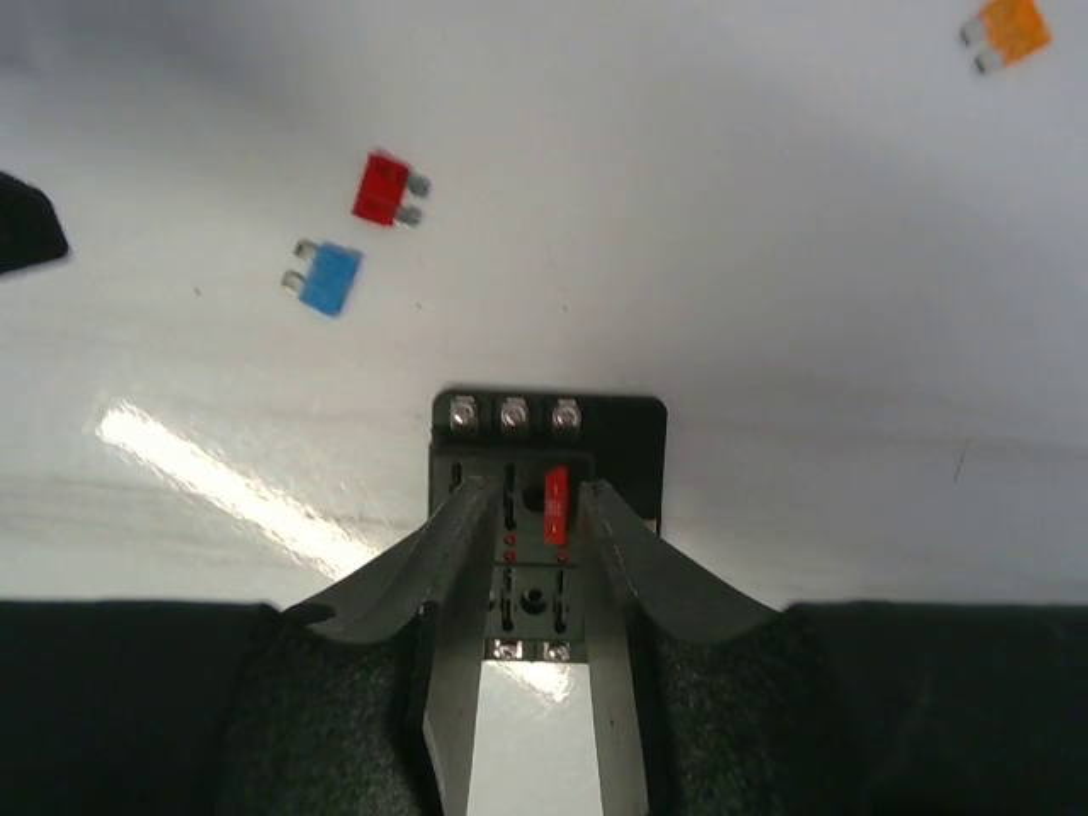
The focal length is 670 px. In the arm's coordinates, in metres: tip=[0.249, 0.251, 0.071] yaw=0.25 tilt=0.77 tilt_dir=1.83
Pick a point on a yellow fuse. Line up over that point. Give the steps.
Yellow fuse: pixel (1010, 29)
Going straight down, the gripper lands at: (531, 460)
Offset right in the image ≈ 0.137 m
Offset up in the image ≈ 0.121 m
Image right, in the arm's axes = (cos(yaw), sin(yaw)) = (cos(0.25), sin(0.25)) = (0.969, 0.247)
Image up, in the arm's axes = (-sin(yaw), cos(yaw)) = (-0.247, 0.969)
Move = offset right * image right + offset up * image up = 0.137 * (0.969, 0.247) + 0.121 * (-0.247, 0.969) = (0.103, 0.151) m
New position = tip + move = (0.249, 0.251) + (0.103, 0.151) = (0.352, 0.402) m
Length of the move = sqrt(0.103^2 + 0.151^2) = 0.183 m
Lined up already (within 0.02 m)? 0.183 >= 0.02, so no
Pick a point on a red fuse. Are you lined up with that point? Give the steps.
Red fuse: pixel (556, 483)
Going straight down, the gripper lands at: (531, 460)
Offset right in the image ≈ 0.007 m
Offset up in the image ≈ -0.007 m
Image right, in the arm's axes = (cos(yaw), sin(yaw)) = (cos(0.25), sin(0.25)) = (0.969, 0.247)
Image up, in the arm's axes = (-sin(yaw), cos(yaw)) = (-0.247, 0.969)
Move = offset right * image right + offset up * image up = 0.007 * (0.969, 0.247) + (-0.007) * (-0.247, 0.969) = (0.009, -0.005) m
New position = tip + move = (0.249, 0.251) + (0.009, -0.005) = (0.258, 0.246) m
Length of the move = sqrt(0.009^2 + (-0.005)^2) = 0.010 m
Lined up (within 0.02 m)? 0.010 < 0.02, so yes
